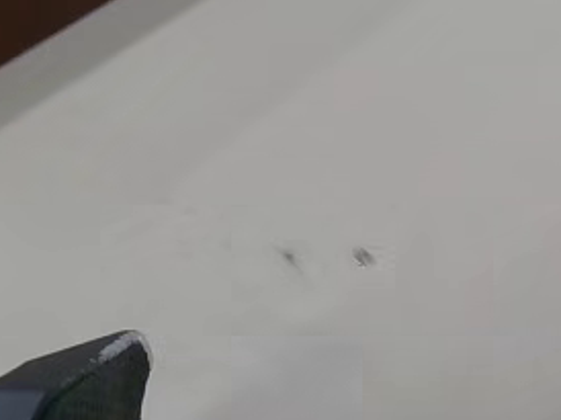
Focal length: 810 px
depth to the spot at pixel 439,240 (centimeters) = 15.8
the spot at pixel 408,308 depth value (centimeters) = 14.7
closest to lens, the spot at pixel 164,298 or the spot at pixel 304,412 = spot at pixel 304,412
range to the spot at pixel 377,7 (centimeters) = 21.9
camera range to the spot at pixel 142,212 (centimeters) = 17.6
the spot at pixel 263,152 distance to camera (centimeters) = 18.4
